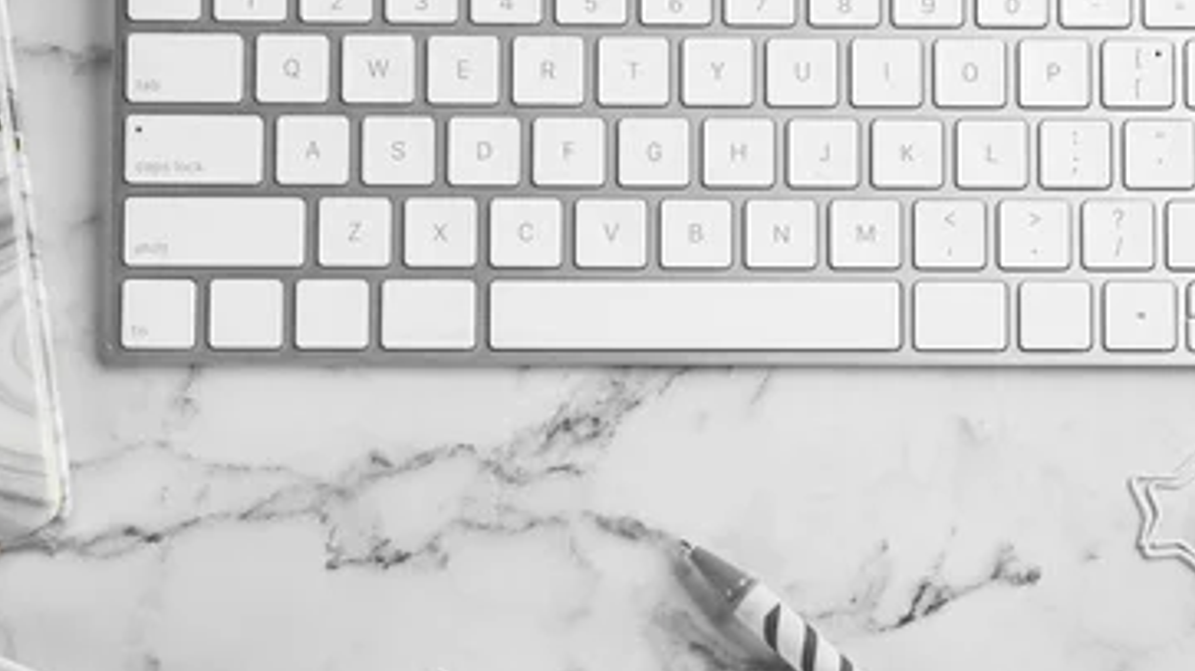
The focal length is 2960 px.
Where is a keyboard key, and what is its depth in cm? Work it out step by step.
Location: (696, 317)
Opposite edges: (492, 314), (897, 317)
Apparent size = √((897 − 492)² + (317 − 314)²) = 405 px
Real size ≈ 9.0 cm
Distance = focal length × real size / apparent size = 2960 × 9.0 / 405 = 65.8 cm
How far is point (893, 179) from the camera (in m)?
0.66
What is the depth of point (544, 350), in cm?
65.6
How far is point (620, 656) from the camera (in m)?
0.66
